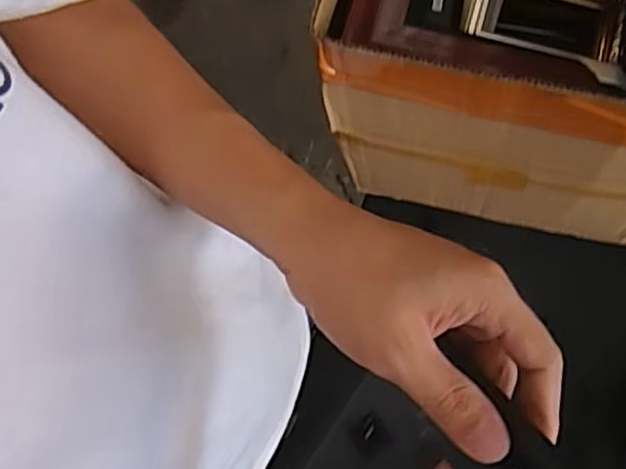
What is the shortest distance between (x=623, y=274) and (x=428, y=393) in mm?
415

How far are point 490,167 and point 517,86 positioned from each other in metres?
0.119

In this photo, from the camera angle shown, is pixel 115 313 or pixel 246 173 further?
pixel 115 313

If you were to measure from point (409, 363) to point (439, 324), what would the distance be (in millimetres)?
22

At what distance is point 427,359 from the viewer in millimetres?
274

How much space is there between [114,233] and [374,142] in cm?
23.1

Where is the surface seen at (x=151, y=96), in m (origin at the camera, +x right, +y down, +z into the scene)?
(-0.074, -0.065, 0.316)

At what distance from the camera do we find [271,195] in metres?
0.297

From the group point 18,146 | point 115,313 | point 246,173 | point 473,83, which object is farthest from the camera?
point 473,83

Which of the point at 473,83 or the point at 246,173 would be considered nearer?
the point at 246,173

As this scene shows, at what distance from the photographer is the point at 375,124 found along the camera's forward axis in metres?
0.474

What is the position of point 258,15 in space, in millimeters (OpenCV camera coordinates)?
(-134, -549, 1632)

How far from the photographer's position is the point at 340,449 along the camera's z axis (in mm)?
344

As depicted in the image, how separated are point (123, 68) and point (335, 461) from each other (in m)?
0.219

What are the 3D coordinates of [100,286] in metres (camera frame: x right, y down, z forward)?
(-0.096, 0.022, 0.327)

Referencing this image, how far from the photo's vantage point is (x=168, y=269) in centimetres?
37.0

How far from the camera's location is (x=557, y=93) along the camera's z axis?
0.367 metres

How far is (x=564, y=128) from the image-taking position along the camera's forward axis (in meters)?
0.399

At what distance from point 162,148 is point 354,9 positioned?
0.174m

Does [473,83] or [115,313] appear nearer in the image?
[115,313]

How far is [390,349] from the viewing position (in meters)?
0.272

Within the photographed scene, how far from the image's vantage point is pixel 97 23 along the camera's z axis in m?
0.330

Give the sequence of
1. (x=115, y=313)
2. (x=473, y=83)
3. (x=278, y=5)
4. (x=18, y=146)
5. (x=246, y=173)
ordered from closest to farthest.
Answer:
(x=18, y=146)
(x=246, y=173)
(x=115, y=313)
(x=473, y=83)
(x=278, y=5)
